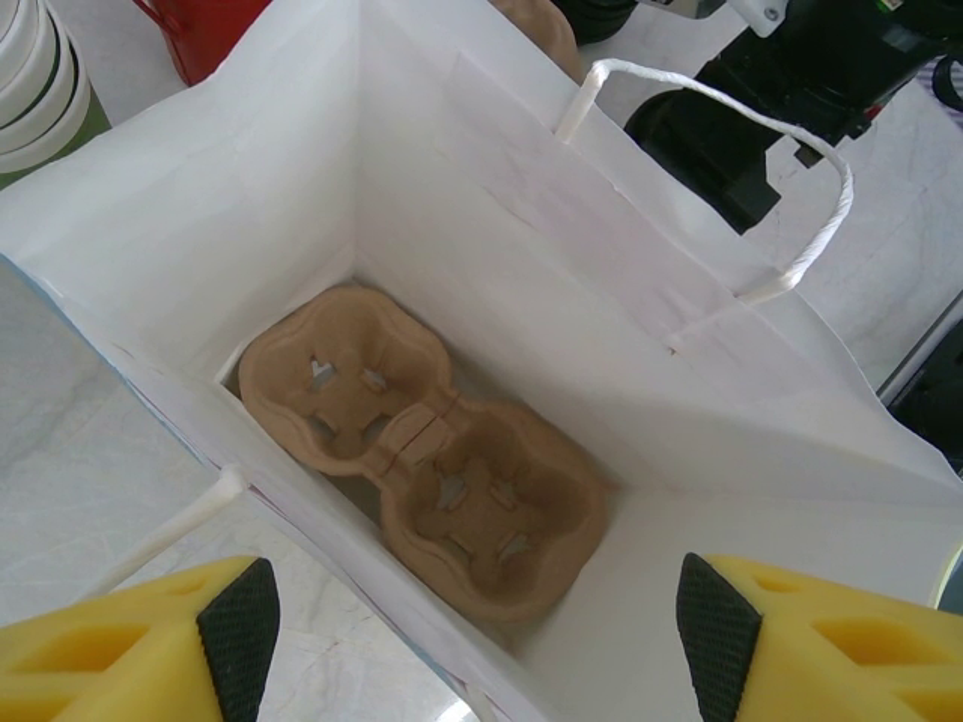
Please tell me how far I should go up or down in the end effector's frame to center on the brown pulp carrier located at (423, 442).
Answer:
The gripper's vertical error to the brown pulp carrier located at (423, 442), expressed in its own frame, is 4.2 inches down.
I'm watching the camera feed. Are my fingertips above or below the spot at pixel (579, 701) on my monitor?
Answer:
In the picture, the fingertips are above the spot at pixel (579, 701).
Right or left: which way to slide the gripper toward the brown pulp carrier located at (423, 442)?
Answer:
To line up with the brown pulp carrier located at (423, 442), the gripper must shift left.
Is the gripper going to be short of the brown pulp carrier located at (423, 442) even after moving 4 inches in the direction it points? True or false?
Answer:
true
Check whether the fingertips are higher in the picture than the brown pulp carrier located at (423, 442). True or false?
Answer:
False.
